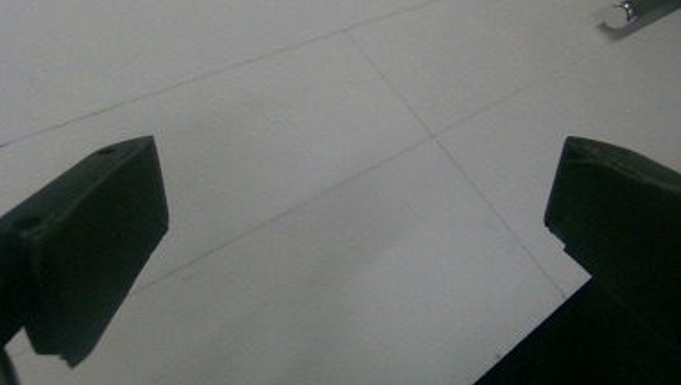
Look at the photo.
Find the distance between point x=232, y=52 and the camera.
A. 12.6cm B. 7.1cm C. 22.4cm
C
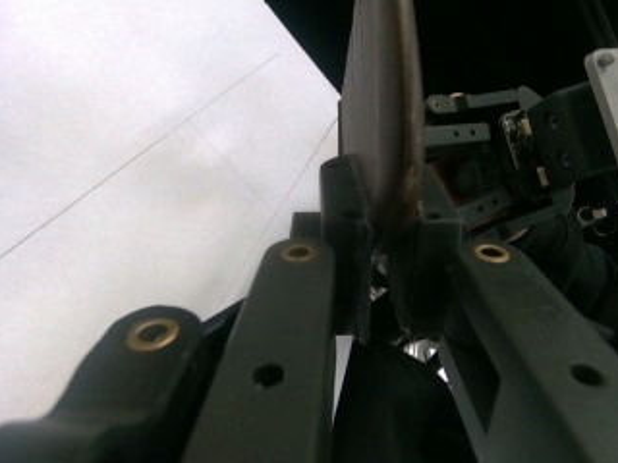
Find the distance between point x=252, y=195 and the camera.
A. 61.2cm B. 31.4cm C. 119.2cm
B
